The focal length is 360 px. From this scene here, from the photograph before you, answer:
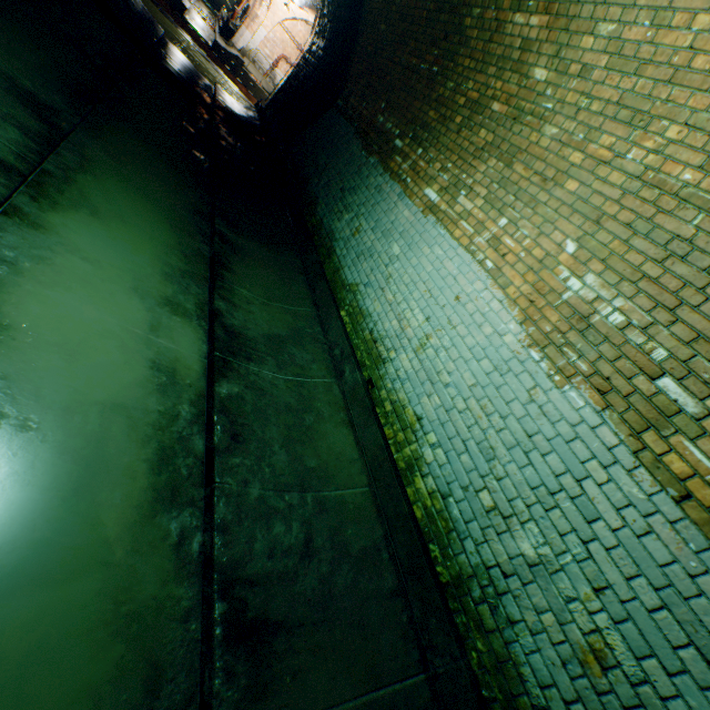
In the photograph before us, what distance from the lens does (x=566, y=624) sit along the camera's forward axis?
2092 mm

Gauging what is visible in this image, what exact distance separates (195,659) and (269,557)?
0.61 metres

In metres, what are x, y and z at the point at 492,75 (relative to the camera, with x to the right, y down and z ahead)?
(1.59, -3.24, 4.12)

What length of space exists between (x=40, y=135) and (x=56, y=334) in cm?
221

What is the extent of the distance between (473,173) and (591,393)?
9.39 feet

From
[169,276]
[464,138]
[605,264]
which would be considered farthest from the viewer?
[464,138]

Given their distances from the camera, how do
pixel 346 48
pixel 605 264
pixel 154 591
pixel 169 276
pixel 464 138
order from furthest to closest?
1. pixel 346 48
2. pixel 464 138
3. pixel 169 276
4. pixel 605 264
5. pixel 154 591

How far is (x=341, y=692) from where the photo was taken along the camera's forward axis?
2.05 m

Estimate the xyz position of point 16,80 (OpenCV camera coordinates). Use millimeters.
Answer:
(-3183, -2579, 3334)

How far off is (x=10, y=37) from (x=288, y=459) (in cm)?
509

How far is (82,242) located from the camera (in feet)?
9.71

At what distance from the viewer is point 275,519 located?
2.53m

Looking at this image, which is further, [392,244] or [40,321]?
[392,244]

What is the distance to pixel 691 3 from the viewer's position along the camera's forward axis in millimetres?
2340

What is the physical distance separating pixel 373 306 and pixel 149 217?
2.71 metres

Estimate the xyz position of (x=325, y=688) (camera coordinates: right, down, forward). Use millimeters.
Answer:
(-167, 1898, 2021)

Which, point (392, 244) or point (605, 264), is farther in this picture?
point (392, 244)

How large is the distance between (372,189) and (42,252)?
425 centimetres

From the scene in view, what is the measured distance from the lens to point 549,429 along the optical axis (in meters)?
2.56

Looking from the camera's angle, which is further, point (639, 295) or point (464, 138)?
point (464, 138)

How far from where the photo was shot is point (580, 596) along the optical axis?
2100 mm

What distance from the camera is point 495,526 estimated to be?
99.8 inches

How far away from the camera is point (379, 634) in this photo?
2348 mm
